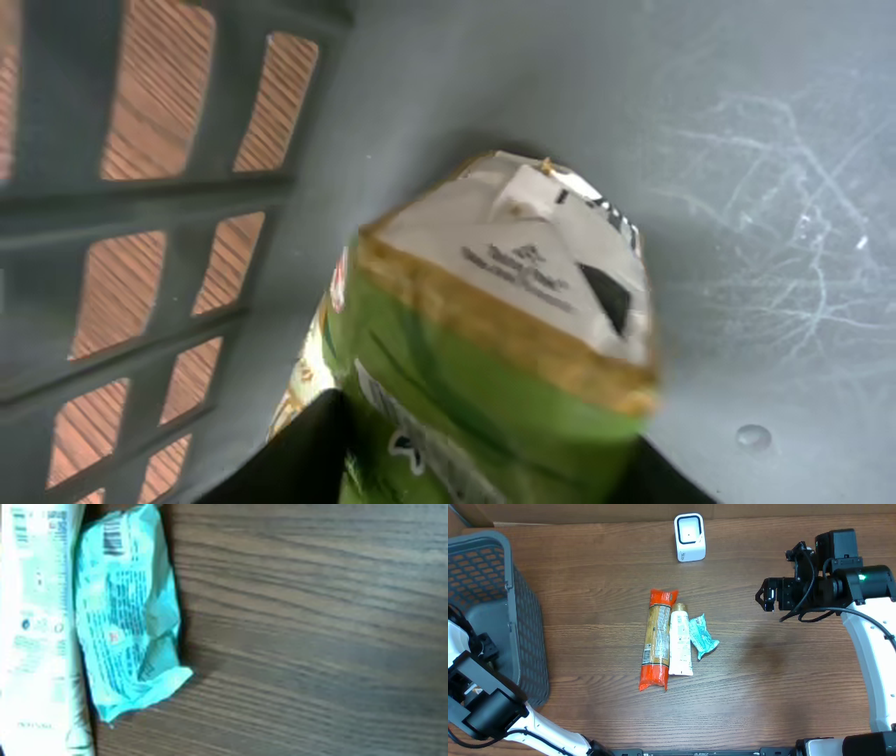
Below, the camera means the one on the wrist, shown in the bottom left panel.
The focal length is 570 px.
- Teleop here, how wide is the teal sachet located at (129, 603) so I can set the jaws? I need it in cm.
= 6.2
- the depth at the teal sachet located at (129, 603)? I need it in cm.
= 33.4
- How long is the teal sachet located at (129, 603) please? I need it in cm.
= 11.5
